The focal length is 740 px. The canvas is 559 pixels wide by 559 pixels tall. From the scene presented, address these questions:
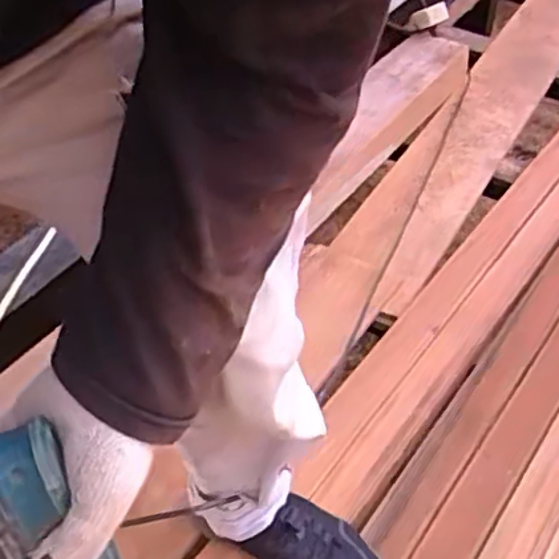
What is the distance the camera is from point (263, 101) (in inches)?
15.24

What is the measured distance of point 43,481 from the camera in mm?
443

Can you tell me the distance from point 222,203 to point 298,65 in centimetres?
8.0

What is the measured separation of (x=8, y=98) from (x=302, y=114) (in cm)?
17.4

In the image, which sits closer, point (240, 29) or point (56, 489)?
point (240, 29)

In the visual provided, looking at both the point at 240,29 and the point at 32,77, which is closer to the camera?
the point at 240,29

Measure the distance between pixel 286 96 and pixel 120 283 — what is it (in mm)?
137

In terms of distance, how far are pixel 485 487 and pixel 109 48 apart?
799 mm

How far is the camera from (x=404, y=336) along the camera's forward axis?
123.0 centimetres

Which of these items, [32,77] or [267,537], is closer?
[32,77]

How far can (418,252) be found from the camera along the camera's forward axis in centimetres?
136.9

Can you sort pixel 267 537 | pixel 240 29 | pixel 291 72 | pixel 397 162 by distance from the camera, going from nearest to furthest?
pixel 240 29 < pixel 291 72 < pixel 267 537 < pixel 397 162

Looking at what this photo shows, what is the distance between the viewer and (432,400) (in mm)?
1131

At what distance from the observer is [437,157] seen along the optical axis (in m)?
1.623

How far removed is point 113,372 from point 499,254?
1.062 meters

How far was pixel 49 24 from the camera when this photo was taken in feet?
1.468

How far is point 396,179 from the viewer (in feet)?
5.317

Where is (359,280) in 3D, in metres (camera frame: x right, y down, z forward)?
(0.147, 0.003, 1.346)

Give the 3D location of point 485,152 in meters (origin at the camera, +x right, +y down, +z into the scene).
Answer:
(0.472, -0.291, 1.685)

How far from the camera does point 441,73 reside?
1918mm

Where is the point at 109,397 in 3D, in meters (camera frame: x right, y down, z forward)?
(-0.095, 0.069, 0.441)

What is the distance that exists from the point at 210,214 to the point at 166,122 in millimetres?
51

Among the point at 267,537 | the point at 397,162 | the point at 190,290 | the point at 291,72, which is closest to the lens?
the point at 291,72
